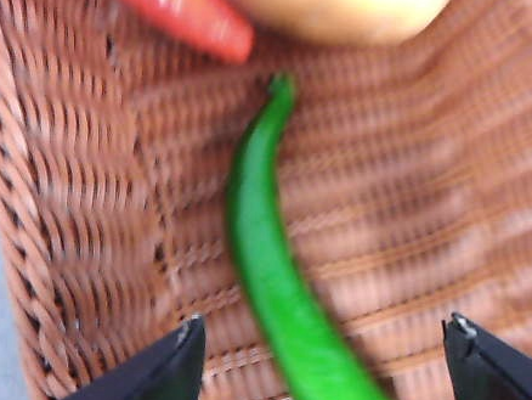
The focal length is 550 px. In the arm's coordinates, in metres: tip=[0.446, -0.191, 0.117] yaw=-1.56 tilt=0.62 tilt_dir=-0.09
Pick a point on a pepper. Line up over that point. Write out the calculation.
Pepper: at (305, 331)
Going straight down, the gripper lands at: (315, 344)
Gap right in the picture ≈ -0.003 m
Gap up in the picture ≈ 0.004 m
Picture right, in the arm's axes = (cos(yaw), sin(yaw)) = (cos(-1.56), sin(-1.56)) = (0.011, -1.000)
Picture up, in the arm's axes = (-sin(yaw), cos(yaw)) = (1.000, 0.011)
Move = gap right × picture right + gap up × picture up = -0.003 × (0.011, -1.000) + 0.004 × (1.000, 0.011) = (0.004, 0.003) m
Goal = tip + move = (0.446, -0.191) + (0.004, 0.003) = (0.450, -0.188) m
Length of the move = √(0.004² + 0.003²) = 0.005 m
Lined up already (within 0.02 m)? 0.005 < 0.02, so yes
